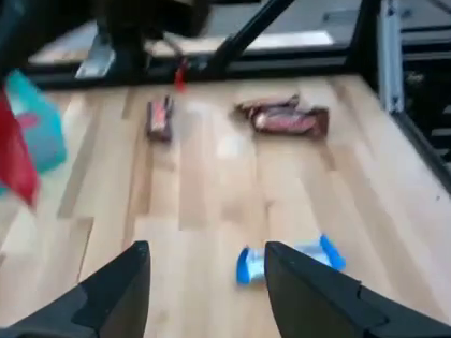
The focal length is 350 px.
Looking at the picture, what's the actual width of the dark brown-red candy bar at x=289, y=121 (inches)? Just the number.
=> 1.4
What's the real length of the dark brown-red candy bar at x=289, y=121, longest dimension (inches)? Just the number.
=> 3.6
What's the distance to the dark brown-red candy bar at x=289, y=121 from the camera position (inches)? Just the number.
=> 16.8
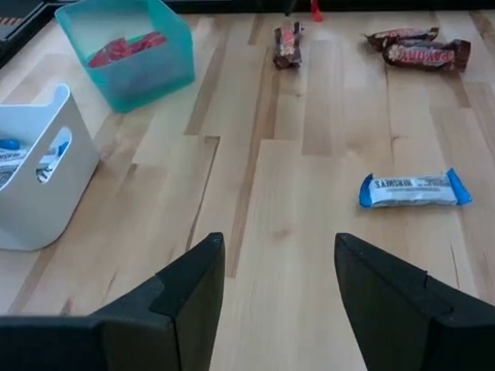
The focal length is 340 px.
What's the distance to the dark brown-red candy bar at x=429, y=56 from the camera position (inches)? Just the number.
=> 15.3
